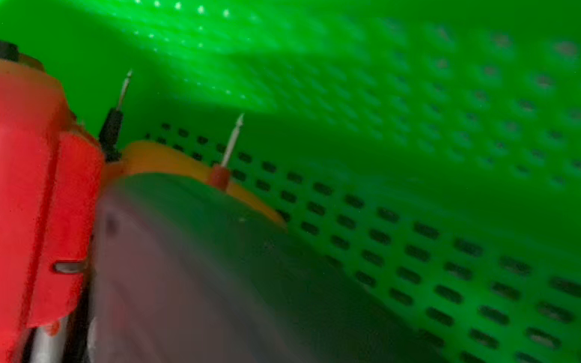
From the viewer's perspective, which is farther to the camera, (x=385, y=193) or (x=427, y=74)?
(x=385, y=193)

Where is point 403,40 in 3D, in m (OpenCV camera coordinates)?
(0.017, -0.020, 0.085)

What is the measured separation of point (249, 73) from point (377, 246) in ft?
0.206

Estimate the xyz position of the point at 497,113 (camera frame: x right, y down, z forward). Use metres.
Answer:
(0.035, -0.010, 0.096)

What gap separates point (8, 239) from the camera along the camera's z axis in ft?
0.429

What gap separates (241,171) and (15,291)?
0.088 meters

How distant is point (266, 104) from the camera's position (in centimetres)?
16.0

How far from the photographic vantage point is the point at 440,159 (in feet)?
0.436

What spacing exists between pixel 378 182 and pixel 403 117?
0.044 metres

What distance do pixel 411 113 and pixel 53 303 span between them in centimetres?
11.5

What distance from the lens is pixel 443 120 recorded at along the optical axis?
109 mm

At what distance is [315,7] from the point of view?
0.081 meters

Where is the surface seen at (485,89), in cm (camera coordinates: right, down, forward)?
(3.0, -1.3, 8.9)

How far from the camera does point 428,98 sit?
0.334ft

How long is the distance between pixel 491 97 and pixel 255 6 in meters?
0.042

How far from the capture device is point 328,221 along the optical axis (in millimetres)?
169

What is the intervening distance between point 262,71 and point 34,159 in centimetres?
6.5

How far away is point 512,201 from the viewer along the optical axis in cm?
13.3

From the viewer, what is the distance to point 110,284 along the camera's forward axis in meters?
0.098
